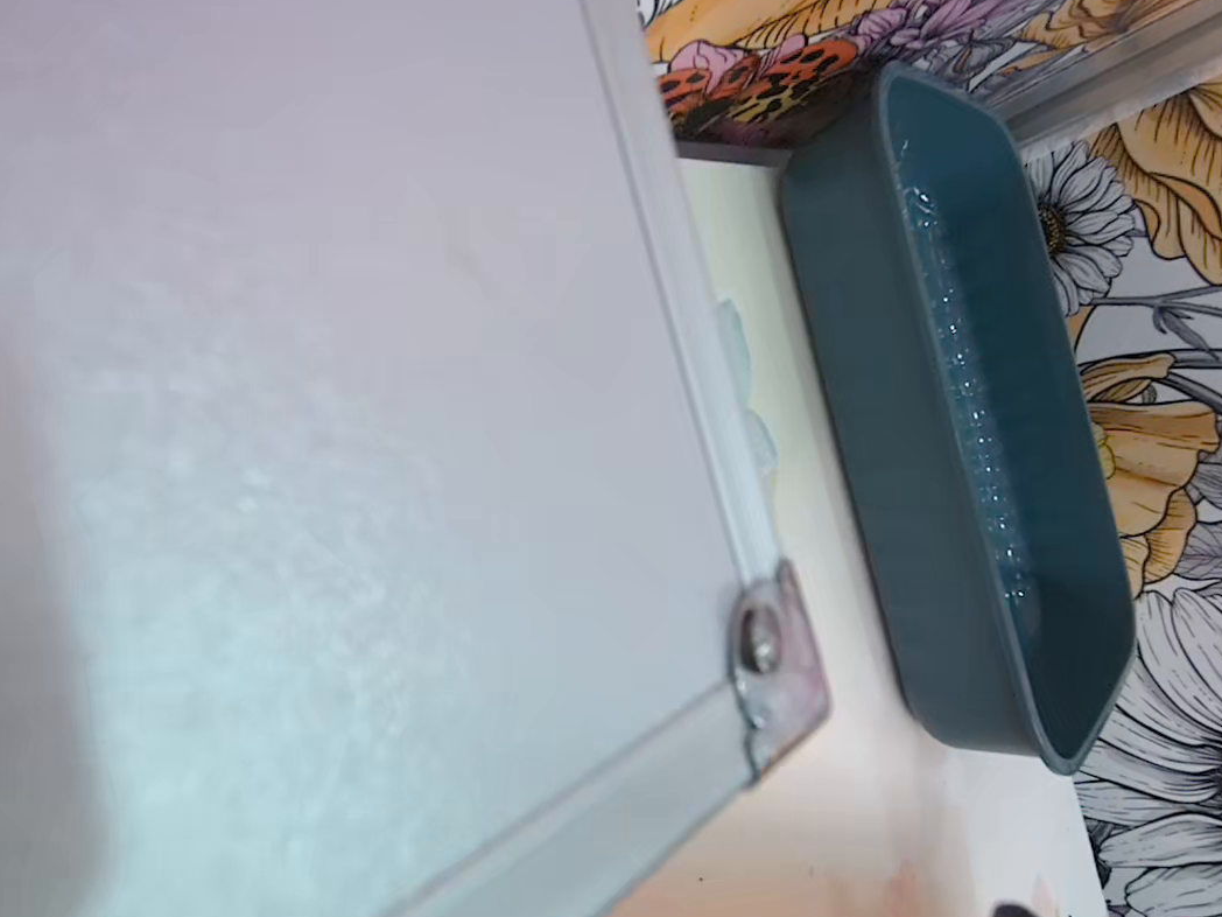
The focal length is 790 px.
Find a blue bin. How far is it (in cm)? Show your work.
Position in the image: (929, 482)
Edges: (874, 85), (1051, 768)
Size in pixels = sqrt((1051 - 874)**2 + (768 - 85)**2) = 706 px
Physical size ~ 31.6 cm
Distance from the camera = focal length * physical size / size in pixels = 790 * 31.6 / 706 = 35.4 cm
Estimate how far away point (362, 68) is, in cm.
8.1
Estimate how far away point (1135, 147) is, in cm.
56.3
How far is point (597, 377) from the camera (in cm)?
9.8
